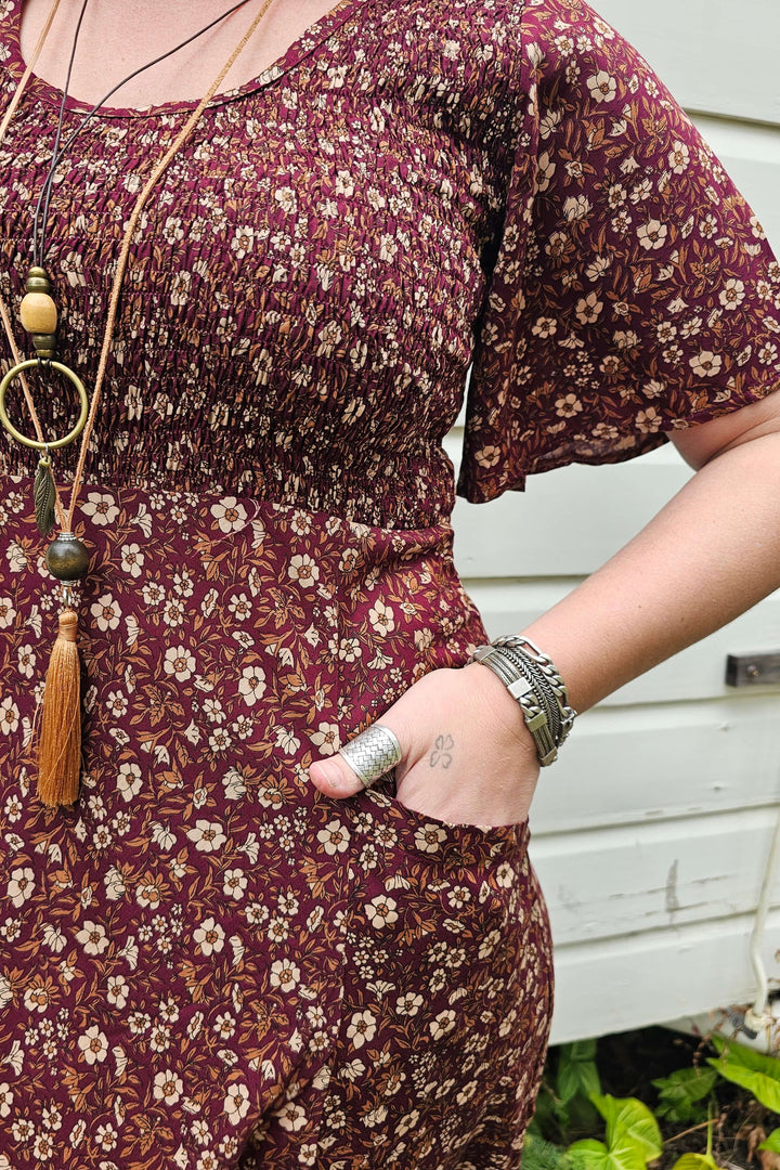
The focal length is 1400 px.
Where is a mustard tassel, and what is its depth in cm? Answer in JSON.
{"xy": [61, 719], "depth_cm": 72.0}
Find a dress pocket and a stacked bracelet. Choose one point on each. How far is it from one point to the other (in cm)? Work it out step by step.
Dress pocket: pixel (436, 832), depth ≈ 75.1 cm
Stacked bracelet: pixel (532, 690), depth ≈ 77.2 cm
Offset across the image ≈ 9.2 cm
Depth offset = 77.2 − 75.1 = 2.1 cm
Total distance = √(offset across the image² + depth offset²) = √(9.2² + 2.1²) = 9.4 cm
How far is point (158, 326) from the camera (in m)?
0.699
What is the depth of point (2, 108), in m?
0.743
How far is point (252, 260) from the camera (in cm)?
70.1
